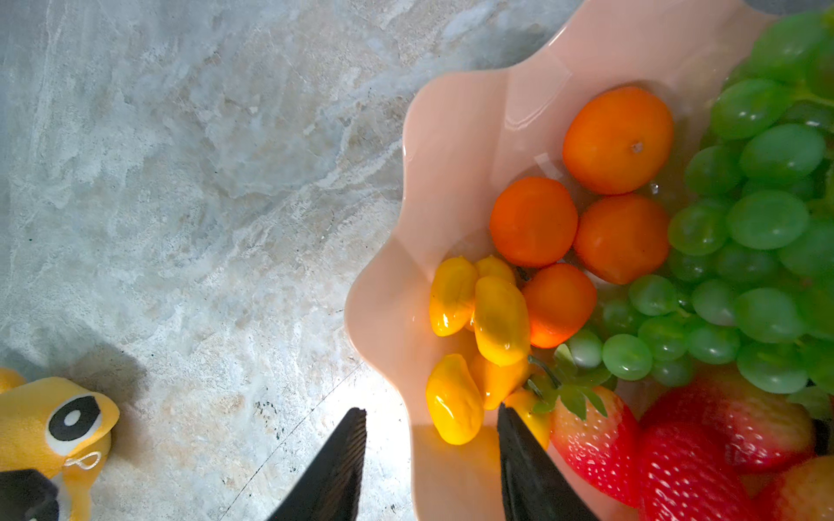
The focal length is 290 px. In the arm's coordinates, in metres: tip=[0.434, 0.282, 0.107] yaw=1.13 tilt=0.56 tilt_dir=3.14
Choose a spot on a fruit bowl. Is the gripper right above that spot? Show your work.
Fruit bowl: at (488, 122)
Where the gripper would land: (448, 376)
Gap right in the image ≈ 0.019 m
Gap up in the image ≈ 0.113 m
Image right, in the arm's axes = (cos(yaw), sin(yaw)) = (cos(1.13), sin(1.13)) = (0.427, 0.904)
Image up, in the arm's axes = (-sin(yaw), cos(yaw)) = (-0.904, 0.427)
Move = gap right · image right + gap up · image up = 0.019 · (0.427, 0.904) + 0.113 · (-0.904, 0.427) = (-0.094, 0.065) m
Target = tip + move = (0.434, 0.282) + (-0.094, 0.065) = (0.340, 0.347) m
Length of the move = √((-0.094)² + 0.065²) = 0.114 m
Lined up (within 0.02 m)? 0.114 ≥ 0.02, so no
